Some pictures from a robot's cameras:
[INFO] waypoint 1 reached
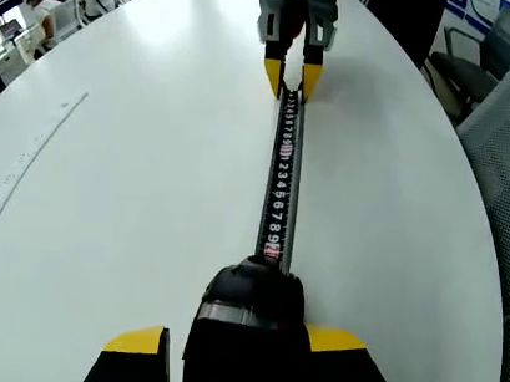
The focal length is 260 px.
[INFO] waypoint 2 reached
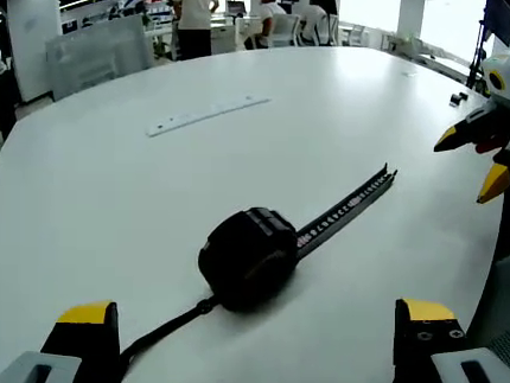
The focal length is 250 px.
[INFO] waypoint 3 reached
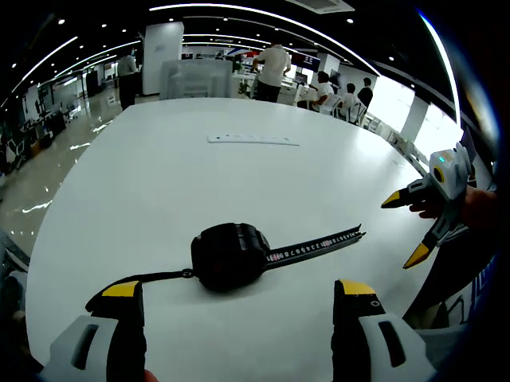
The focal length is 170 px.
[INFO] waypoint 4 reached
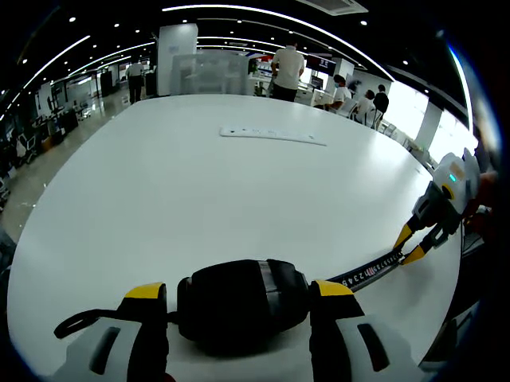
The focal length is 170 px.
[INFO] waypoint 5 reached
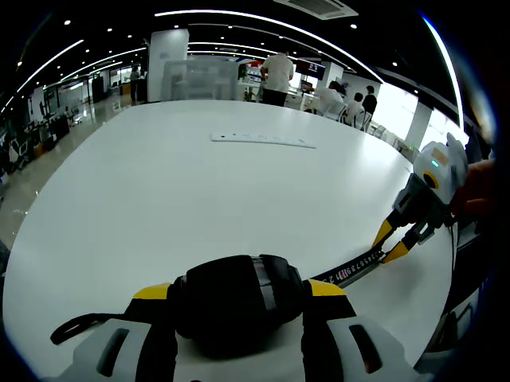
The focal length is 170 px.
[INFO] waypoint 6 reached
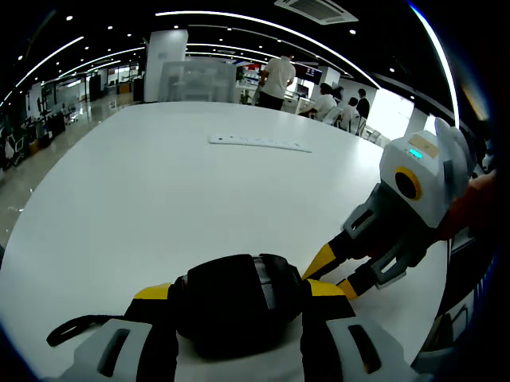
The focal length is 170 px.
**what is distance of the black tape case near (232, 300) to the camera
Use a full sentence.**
The camera sees the black tape case near (232, 300) at a depth of 2.6 inches.

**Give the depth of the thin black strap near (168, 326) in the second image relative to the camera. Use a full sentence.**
Looking through the camera, the thin black strap near (168, 326) in the second image is about 7.8 inches away.

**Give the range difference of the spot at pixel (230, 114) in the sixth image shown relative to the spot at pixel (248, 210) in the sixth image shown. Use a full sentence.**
Relative to the spot at pixel (248, 210) in the sixth image shown, the spot at pixel (230, 114) in the sixth image shown is further back by 15.1 inches.

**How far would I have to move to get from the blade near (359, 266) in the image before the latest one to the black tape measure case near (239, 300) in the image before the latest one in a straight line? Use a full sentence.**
The Euclidean distance from the blade near (359, 266) in the image before the latest one to the black tape measure case near (239, 300) in the image before the latest one measures 7.4 inches.

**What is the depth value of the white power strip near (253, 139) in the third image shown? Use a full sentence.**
In camera coordinates, the white power strip near (253, 139) in the third image shown has a depth of 19.2 inches.

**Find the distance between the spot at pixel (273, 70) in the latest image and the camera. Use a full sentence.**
By my estimate, the spot at pixel (273, 70) in the latest image is 80.4 inches from the camera.

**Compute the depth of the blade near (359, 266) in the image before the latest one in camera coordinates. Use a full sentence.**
The estimated depth of the blade near (359, 266) in the image before the latest one from the camera is 6.7 inches.

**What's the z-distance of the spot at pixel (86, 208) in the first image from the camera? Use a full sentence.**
The depth of the spot at pixel (86, 208) in the first image is 8.9 inches.

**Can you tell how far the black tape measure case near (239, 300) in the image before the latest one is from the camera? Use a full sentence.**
Looking through the camera, the black tape measure case near (239, 300) in the image before the latest one is about 2.5 inches away.

